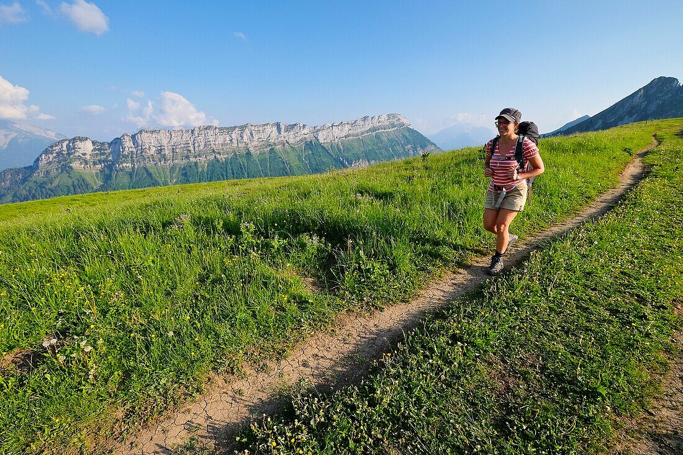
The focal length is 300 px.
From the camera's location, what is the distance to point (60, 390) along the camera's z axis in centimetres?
338

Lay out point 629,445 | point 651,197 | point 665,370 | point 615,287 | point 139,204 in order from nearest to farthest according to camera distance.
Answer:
1. point 629,445
2. point 665,370
3. point 615,287
4. point 651,197
5. point 139,204

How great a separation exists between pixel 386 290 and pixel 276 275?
201 cm

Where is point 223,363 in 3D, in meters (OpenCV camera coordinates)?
(-1.57, 1.81, 3.93)

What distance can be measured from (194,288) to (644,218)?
35.5 feet

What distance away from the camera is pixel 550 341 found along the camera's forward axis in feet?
12.9

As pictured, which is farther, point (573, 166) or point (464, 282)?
point (573, 166)

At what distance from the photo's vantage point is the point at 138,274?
5.04 metres

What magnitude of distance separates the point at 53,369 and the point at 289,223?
4.77 meters

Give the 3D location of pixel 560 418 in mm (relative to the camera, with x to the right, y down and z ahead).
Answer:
(2243, 1948, 3016)

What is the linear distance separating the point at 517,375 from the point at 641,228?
6560mm

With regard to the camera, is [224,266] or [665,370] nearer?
[665,370]

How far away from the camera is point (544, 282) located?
505 cm

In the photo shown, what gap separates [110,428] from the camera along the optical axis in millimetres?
3260

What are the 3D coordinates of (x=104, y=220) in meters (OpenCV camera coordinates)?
(-6.49, -0.19, 8.07)

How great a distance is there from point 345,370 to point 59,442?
10.3 ft

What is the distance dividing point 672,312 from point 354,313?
15.4 ft

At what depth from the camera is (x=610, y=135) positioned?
2269 cm

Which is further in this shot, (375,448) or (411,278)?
(411,278)

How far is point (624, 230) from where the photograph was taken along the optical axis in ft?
22.9

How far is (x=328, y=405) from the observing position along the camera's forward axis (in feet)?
10.6

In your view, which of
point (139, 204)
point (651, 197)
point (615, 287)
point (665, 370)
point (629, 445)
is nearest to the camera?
point (629, 445)

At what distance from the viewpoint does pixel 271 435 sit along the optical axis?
296 centimetres
